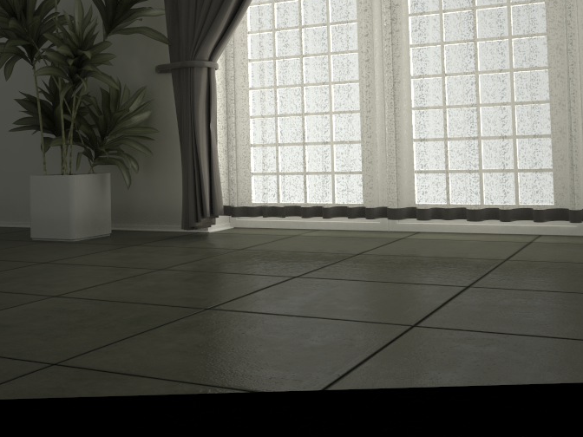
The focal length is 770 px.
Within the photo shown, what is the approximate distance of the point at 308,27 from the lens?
3.94 meters

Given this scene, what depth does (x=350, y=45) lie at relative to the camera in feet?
12.6

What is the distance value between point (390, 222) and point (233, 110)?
105cm

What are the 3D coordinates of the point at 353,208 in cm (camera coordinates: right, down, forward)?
(32, -5, 393)

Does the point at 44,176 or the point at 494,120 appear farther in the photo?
the point at 44,176

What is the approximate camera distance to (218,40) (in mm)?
3988

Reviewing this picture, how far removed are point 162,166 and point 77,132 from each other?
0.53 metres

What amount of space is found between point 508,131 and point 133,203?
227cm

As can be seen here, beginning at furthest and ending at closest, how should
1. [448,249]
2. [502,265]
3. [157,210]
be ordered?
[157,210] → [448,249] → [502,265]

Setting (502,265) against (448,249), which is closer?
(502,265)

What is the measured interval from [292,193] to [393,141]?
65 centimetres

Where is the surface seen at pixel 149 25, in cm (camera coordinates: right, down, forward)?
(-85, -115, 448)

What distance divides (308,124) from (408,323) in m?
2.11

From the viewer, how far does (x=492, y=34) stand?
3.59 metres

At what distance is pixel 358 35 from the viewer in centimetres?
387

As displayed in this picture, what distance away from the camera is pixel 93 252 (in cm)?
362

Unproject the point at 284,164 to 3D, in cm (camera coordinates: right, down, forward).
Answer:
(-4, -29, 405)

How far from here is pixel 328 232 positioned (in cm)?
421

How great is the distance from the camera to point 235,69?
415cm

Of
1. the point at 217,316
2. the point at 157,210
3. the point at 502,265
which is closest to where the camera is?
the point at 217,316

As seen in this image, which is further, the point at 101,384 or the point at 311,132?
the point at 311,132

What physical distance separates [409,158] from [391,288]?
4.71 ft

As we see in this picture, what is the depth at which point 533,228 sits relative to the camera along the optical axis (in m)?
3.86
